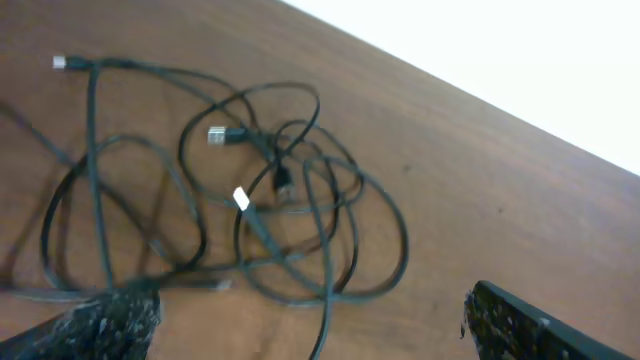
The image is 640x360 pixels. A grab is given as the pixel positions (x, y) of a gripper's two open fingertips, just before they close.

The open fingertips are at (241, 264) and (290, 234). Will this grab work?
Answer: Yes

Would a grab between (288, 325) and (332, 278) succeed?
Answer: No

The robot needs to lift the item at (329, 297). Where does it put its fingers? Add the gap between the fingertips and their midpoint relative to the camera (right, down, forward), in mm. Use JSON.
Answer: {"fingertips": [[237, 268], [294, 232]], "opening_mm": 49, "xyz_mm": [-36, 46, 221]}

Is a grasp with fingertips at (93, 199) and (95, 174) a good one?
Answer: No

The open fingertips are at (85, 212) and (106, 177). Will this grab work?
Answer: No

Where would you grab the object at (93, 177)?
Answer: [[69, 197], [121, 191]]

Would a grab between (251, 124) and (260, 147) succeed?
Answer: No

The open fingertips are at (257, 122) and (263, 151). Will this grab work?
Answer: No

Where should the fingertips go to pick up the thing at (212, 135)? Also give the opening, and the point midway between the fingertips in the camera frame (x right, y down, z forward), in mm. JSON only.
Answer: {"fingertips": [[229, 119], [233, 149]], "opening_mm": 36, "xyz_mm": [-77, -40, 279]}

